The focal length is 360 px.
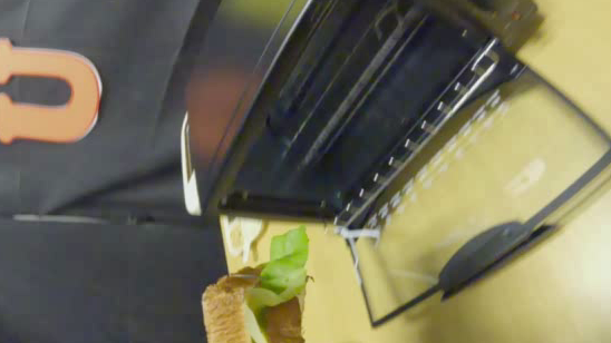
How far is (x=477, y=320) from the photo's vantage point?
25.7cm

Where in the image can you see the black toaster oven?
(361,67)

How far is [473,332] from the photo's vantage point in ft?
0.835

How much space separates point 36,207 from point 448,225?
944 millimetres

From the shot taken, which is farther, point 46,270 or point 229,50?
point 46,270

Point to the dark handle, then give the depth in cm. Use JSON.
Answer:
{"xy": [478, 256], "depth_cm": 27.8}

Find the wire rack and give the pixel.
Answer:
(423, 134)

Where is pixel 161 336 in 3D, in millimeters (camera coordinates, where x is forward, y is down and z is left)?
(742, 460, 352)

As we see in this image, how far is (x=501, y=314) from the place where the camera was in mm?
240

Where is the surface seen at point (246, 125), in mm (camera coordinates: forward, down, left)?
(267, -41, 43)

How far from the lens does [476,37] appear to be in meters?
0.246

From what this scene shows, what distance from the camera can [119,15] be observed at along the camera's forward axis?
1.813ft

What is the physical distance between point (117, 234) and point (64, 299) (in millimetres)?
254

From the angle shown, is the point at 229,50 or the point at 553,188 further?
the point at 229,50

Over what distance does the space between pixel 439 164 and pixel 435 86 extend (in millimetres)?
92

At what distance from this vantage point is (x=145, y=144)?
0.750 m

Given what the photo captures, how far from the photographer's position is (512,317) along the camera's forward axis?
0.754ft

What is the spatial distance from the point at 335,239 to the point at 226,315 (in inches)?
14.27

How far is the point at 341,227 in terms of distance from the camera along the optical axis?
403mm

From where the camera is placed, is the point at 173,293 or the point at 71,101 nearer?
the point at 71,101
